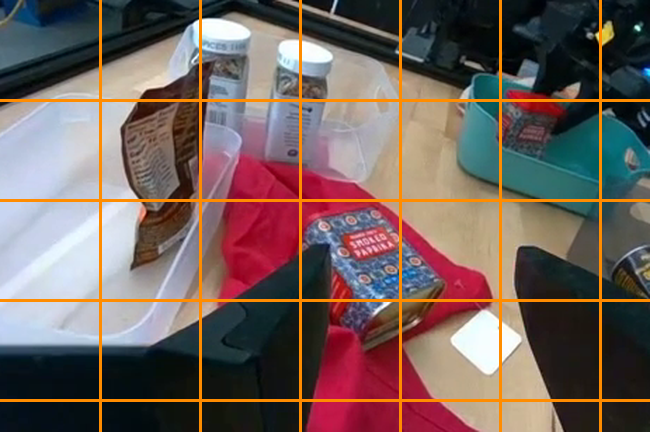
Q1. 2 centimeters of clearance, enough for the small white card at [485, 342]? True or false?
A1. False.

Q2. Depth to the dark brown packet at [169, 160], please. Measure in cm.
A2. It's 28 centimeters away.

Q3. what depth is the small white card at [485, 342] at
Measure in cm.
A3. Maybe 32 centimeters.

